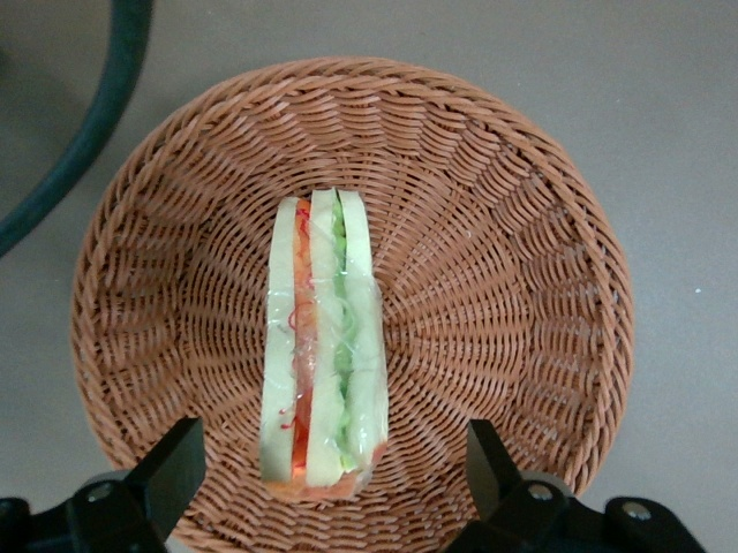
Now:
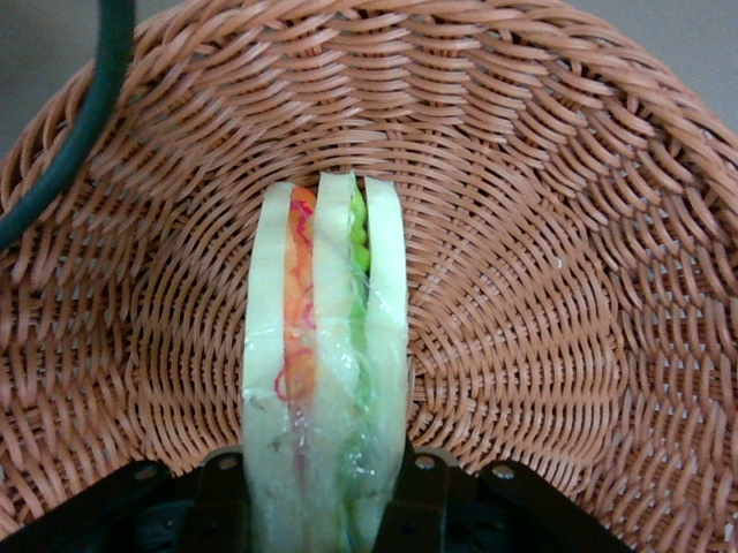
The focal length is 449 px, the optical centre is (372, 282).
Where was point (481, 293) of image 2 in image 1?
[414, 261]
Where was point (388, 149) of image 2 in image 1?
[338, 169]
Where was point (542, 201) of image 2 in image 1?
[452, 192]
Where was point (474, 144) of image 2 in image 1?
[398, 158]
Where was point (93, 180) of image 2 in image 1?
[147, 216]
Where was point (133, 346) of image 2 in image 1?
[182, 327]
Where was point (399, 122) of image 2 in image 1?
[344, 150]
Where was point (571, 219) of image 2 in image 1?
[475, 202]
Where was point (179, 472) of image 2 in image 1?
[223, 414]
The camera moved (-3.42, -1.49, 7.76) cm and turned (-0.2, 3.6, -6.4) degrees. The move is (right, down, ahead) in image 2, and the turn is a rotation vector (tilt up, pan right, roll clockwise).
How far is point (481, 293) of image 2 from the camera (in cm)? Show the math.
Same point in image 1: (414, 261)
Lens distortion: small
Corrected for the turn = (414, 261) rotated by (0.2, -3.6, 6.4) degrees = (388, 263)
Disparity in x = 388 - 481 = -93 px
Pixels from centre = 388 - 372 = 16 px
Depth = (focal length * move right - pixels from centre * move ahead) / disparity = (449 * (-3.42) - 16 * 7.76) / (-93) = (-1535.58 - 124.16) / (-93) = -1659.74 / (-93) = 17.8 cm
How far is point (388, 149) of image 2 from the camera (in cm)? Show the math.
Same point in image 1: (338, 169)
Lens distortion: small
Corrected for the turn = (338, 169) rotated by (0.2, -3.6, 6.4) degrees = (322, 162)
Disparity in x = 322 - 388 = -66 px
Pixels from centre = 322 - 372 = -50 px
Depth = (focal length * move right - pixels from centre * move ahead) / disparity = (449 * (-3.42) - (-50) * 7.76) / (-66) = (-1535.58 - (-388)) / (-66) = -1147.58 / (-66) = 17.4 cm
